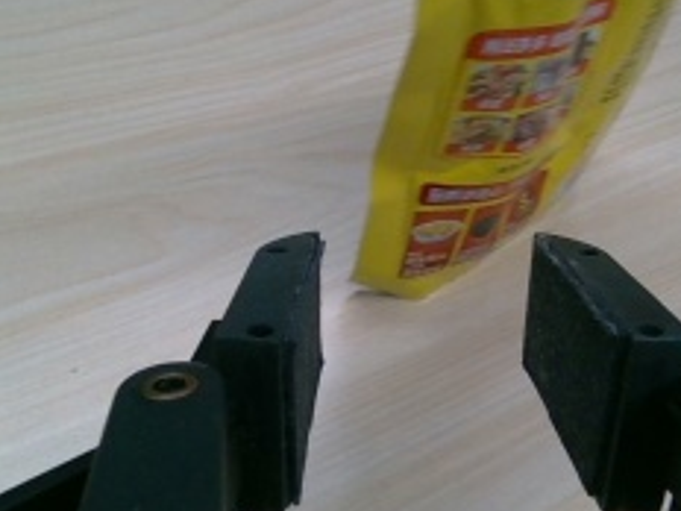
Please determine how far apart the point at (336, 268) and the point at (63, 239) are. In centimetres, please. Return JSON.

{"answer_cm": 8.7}

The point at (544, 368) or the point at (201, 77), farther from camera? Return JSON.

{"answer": "point at (201, 77)"}

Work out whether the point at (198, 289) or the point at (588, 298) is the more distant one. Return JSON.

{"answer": "point at (198, 289)"}

